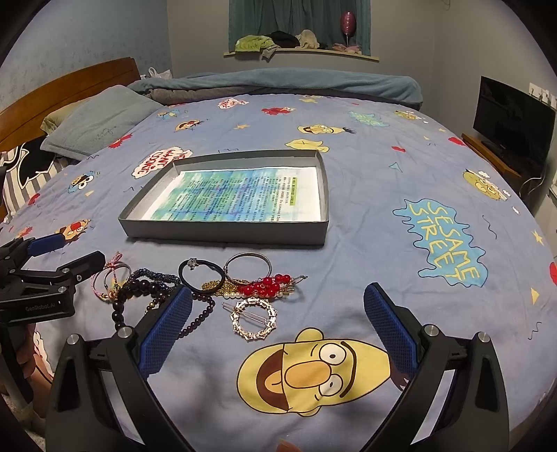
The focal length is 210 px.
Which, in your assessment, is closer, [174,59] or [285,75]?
[285,75]

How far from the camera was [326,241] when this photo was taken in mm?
243

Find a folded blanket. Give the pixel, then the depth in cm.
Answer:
(279, 83), 98.2 cm

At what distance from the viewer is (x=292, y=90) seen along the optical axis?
3.259ft

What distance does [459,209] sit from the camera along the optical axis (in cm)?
26.3

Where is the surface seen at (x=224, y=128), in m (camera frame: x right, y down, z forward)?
(-0.162, -0.307, 0.603)

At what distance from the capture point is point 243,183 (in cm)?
35.3

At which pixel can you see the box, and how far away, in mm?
(226, 231), 237 mm

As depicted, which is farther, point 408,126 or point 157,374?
point 408,126

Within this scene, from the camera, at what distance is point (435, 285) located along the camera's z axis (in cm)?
18.3

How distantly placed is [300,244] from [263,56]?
2.311m

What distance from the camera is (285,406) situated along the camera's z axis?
12.8cm

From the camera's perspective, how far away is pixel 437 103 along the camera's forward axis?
1520 millimetres

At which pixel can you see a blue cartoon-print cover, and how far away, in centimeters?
(446,240), 22.6 centimeters

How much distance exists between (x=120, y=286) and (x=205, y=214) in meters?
0.160

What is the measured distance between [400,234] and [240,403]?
0.257 meters

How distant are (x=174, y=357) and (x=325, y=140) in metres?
0.509

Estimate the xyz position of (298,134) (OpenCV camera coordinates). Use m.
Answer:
(0.058, -0.241, 0.516)

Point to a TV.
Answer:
[512,122]

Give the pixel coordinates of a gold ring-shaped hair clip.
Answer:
(254, 318)

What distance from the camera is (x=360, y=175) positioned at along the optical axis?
0.349 meters
